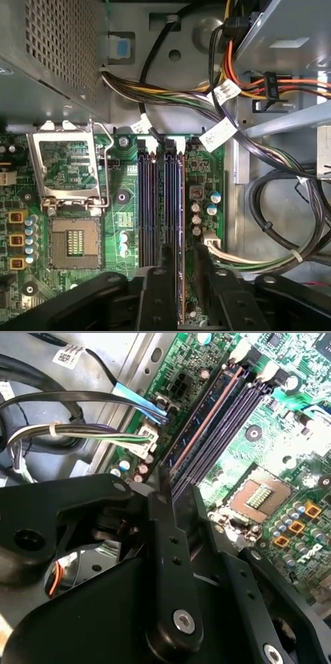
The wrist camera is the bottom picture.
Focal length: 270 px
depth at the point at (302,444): 202 millimeters
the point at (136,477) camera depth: 198 millimeters
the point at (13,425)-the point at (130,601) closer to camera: the point at (130,601)
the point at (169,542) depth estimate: 89 millimeters
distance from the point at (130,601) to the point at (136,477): 136 millimeters
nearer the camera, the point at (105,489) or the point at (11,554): the point at (11,554)
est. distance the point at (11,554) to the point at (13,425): 151 millimeters
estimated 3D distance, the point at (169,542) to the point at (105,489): 33 millimeters
